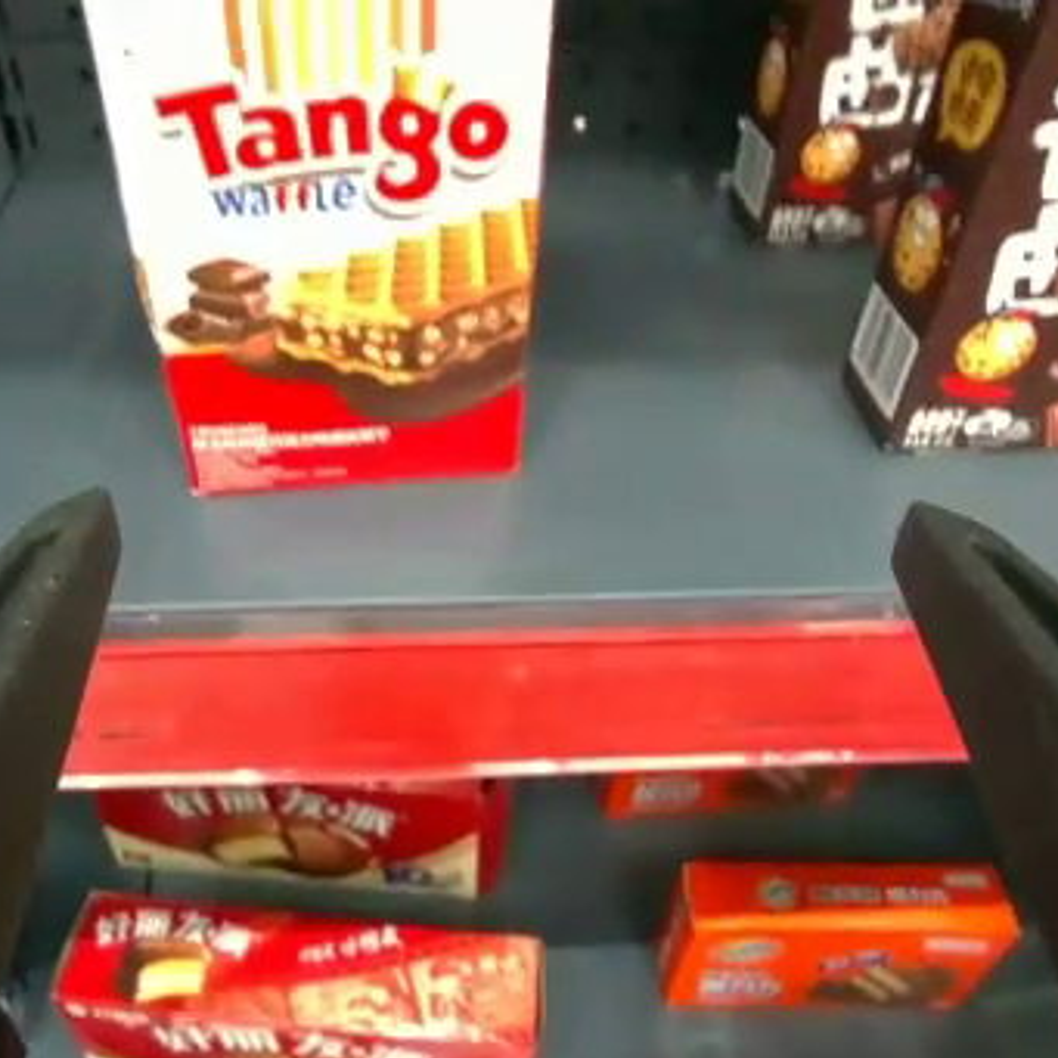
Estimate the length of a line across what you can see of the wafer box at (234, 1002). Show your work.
Actual span ≈ 22.4 cm
Endpoints: (56, 984), (535, 1034)
Span in the image = sqrt((535 - 56)^2 + (1034 - 984)^2) = 482 px
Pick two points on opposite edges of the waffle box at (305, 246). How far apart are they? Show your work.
Actual span ≈ 9.4 cm
Endpoints: (131, 246), (535, 246)
Span in the image = 535 - 131 = 404 px
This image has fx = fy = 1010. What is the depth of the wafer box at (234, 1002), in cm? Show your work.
Distance = focal length * actual span / span in the image = 1010 * 22.4 / 482 = 46.9 cm
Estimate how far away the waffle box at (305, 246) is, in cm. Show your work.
Distance = focal length * actual span / span in the image = 1010 * 9.4 / 404 = 23.5 cm
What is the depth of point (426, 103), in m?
0.217
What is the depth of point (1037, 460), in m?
0.291
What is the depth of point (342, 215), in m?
0.232
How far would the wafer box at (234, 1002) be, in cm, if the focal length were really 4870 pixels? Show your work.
Distance = focal length * actual span / span in the image = 4870 * 22.4 / 482 = 226.3 cm
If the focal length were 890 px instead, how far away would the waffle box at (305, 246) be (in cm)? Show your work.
Distance = focal length * actual span / span in the image = 890 * 9.4 / 404 = 20.7 cm
